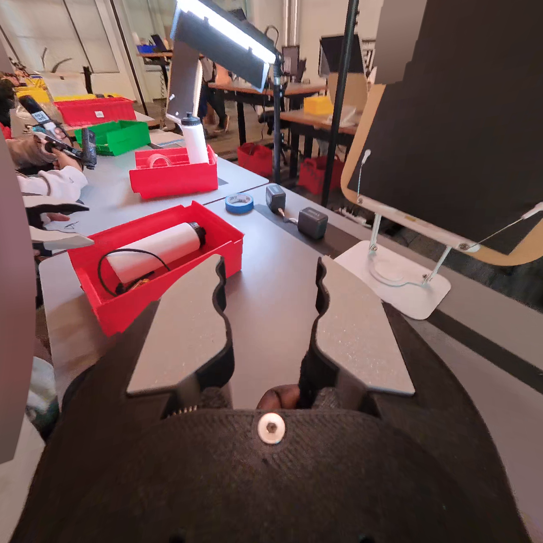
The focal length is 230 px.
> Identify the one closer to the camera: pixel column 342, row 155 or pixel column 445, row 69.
pixel column 445, row 69
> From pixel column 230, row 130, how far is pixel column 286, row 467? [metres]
5.34
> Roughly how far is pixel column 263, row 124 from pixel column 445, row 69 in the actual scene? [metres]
4.85
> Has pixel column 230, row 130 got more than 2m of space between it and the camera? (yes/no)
Yes
